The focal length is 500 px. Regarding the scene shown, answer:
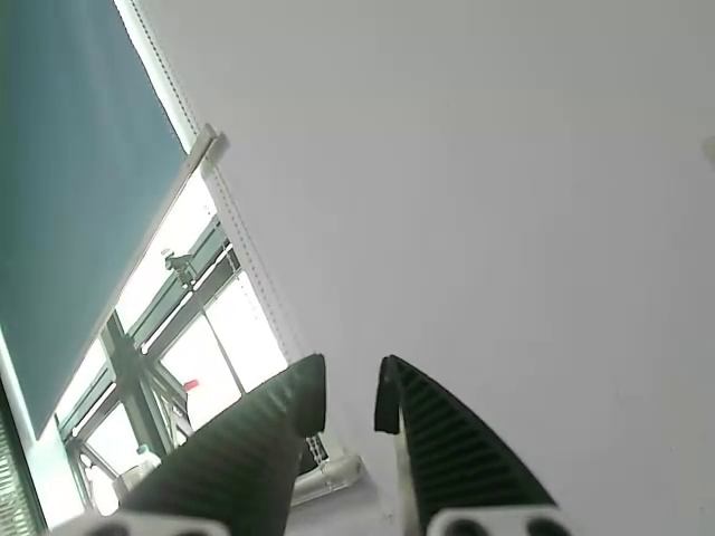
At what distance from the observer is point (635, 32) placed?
15.73 inches

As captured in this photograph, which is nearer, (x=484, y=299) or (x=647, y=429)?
(x=647, y=429)

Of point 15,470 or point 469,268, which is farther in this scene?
point 15,470

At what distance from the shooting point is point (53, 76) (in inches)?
64.22

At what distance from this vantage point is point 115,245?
4.730 feet

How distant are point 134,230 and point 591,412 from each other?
3.993ft

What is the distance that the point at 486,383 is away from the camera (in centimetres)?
54.5

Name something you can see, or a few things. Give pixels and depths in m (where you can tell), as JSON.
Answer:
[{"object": "pale wall", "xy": [503, 166], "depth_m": 0.496}, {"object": "window", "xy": [169, 369]}]

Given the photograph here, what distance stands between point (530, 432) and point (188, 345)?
1021 mm

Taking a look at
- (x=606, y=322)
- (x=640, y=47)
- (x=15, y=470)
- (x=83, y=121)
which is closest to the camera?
(x=640, y=47)

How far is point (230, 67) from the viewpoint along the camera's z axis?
78.9 cm

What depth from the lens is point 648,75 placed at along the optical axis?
1.306 feet

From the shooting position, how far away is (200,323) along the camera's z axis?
1.269 meters

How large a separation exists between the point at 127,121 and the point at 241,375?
747 mm

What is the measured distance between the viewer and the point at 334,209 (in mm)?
666

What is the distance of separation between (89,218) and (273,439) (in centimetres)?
168.8

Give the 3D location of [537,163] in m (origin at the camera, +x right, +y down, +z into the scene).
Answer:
(0.158, -0.099, 0.472)

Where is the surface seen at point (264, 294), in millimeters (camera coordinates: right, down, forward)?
(-166, 40, 799)
